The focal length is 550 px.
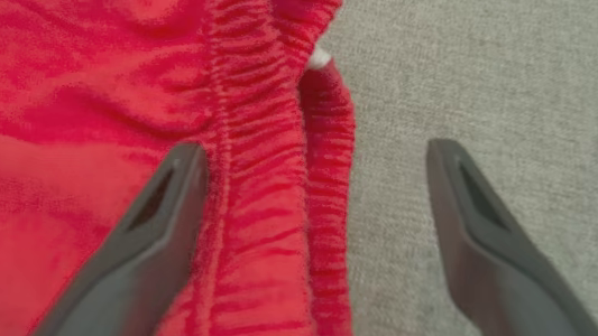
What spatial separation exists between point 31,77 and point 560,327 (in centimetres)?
11.8

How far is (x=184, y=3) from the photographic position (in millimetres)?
121

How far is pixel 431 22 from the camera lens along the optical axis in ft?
0.559

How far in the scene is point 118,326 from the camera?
0.072 m

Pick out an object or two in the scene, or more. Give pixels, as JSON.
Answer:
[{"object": "elastic waistband", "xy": [273, 159]}]

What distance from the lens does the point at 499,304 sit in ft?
0.258

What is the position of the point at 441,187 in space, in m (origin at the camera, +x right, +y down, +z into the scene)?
(0.026, 0.003, 0.101)

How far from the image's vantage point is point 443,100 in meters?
0.154

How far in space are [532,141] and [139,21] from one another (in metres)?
0.105

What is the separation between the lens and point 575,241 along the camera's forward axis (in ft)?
0.437

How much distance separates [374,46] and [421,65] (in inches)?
0.59

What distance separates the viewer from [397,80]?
0.156 metres

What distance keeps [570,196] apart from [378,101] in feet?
0.176

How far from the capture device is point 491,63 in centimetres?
16.2

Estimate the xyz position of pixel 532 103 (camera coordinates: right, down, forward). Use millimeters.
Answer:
(66, -18, 155)
